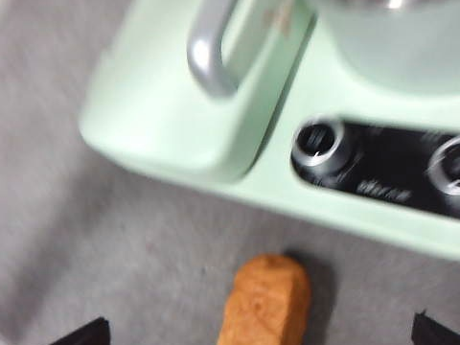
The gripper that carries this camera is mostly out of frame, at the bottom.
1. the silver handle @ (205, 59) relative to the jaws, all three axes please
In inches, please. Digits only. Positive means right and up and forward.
-1.4, 2.8, 7.3
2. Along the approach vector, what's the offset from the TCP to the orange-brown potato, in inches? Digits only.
5.5
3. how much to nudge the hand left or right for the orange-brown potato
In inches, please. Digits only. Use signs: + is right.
0.2
